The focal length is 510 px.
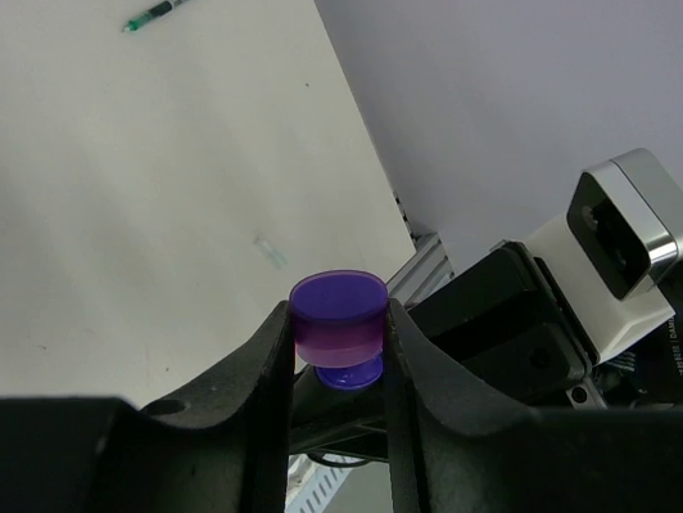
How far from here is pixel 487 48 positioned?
63.4 centimetres

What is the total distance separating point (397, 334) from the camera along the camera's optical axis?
0.115 meters

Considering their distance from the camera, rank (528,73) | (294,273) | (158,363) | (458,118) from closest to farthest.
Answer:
(158,363)
(294,273)
(528,73)
(458,118)

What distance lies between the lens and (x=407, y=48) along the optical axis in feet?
2.253

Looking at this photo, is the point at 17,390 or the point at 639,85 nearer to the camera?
the point at 17,390

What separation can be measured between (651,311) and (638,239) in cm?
3.9

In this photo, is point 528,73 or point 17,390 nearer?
point 17,390

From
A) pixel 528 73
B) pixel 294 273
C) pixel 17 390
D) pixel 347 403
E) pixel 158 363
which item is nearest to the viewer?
pixel 347 403

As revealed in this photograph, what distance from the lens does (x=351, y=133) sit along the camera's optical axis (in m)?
0.672

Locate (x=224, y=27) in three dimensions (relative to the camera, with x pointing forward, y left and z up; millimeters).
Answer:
(528, 125, 243)

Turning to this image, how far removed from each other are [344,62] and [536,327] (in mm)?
636

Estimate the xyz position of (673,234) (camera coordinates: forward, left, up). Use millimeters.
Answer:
(158, -106, 7)

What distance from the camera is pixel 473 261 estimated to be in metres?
0.792

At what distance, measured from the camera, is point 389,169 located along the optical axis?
2.582 ft

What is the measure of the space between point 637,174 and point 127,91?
15.87 inches

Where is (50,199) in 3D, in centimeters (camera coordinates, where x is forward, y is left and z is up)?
(36.9, 21.5, 4.2)

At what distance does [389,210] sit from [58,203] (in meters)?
0.442

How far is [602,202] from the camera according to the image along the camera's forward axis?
0.173m

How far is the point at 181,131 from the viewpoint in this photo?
467mm

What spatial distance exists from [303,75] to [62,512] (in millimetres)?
633

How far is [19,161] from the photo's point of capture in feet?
1.172

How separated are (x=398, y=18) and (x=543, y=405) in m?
0.613

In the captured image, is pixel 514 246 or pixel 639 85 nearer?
pixel 514 246
